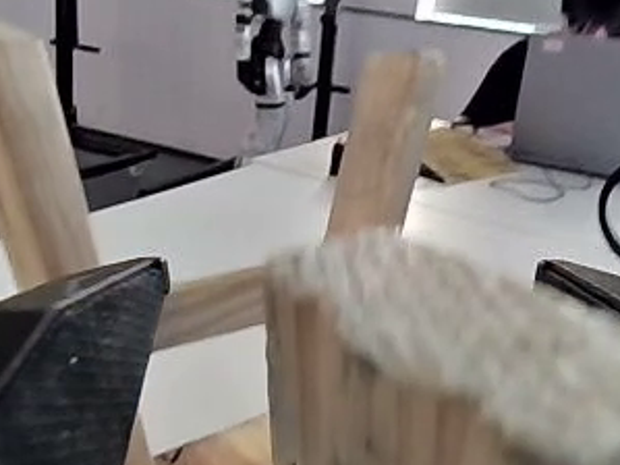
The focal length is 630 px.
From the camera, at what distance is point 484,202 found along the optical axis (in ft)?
2.66

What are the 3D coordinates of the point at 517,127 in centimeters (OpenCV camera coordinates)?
(35.3, -17.8, 103.7)

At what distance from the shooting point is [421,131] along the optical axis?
0.23 metres

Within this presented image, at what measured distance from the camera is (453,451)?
0.205 ft

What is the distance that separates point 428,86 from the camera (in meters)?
0.23

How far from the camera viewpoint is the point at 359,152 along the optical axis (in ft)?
0.78

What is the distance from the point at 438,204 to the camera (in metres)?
0.78

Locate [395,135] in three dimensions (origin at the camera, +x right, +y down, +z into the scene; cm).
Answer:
(3.1, -3.5, 22.8)

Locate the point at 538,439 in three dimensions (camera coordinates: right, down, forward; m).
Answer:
(0.021, 0.019, 0.057)

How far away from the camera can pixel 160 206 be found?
66.7 cm

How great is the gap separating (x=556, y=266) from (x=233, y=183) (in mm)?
679

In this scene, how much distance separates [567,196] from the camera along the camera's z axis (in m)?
0.88

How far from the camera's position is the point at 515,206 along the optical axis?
0.81 metres

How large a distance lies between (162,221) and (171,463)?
13.53 inches
